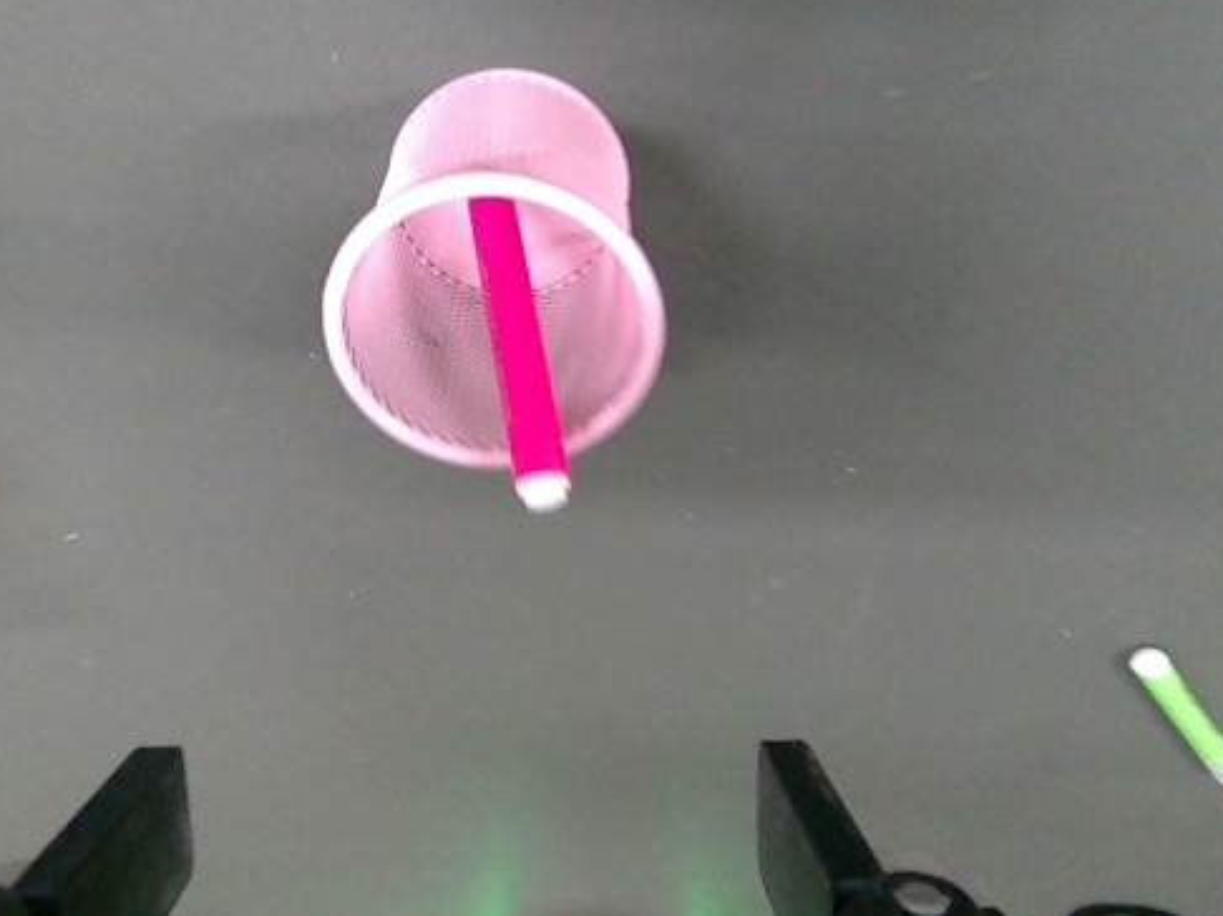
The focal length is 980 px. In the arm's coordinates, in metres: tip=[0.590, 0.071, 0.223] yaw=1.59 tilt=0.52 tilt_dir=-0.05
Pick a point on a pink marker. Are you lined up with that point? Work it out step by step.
Pink marker: at (534, 429)
Going straight down, the gripper lands at: (516, 389)
Gap right in the picture ~ 0.005 m
Gap up in the picture ~ -0.008 m
Picture right, in the arm's axes = (cos(yaw), sin(yaw)) = (cos(1.59), sin(1.59)) = (-0.019, 1.000)
Picture up, in the arm's axes = (-sin(yaw), cos(yaw)) = (-1.000, -0.019)
Move = gap right * picture right + gap up * picture up = 0.005 * (-0.019, 1.000) + (-0.008) * (-1.000, -0.019) = (0.008, 0.005) m
New position = tip + move = (0.590, 0.071) + (0.008, 0.005) = (0.598, 0.076) m
Length of the move = sqrt(0.008**2 + 0.005**2) = 0.009 m
Lined up (within 0.02 m)? 0.009 < 0.02, so yes
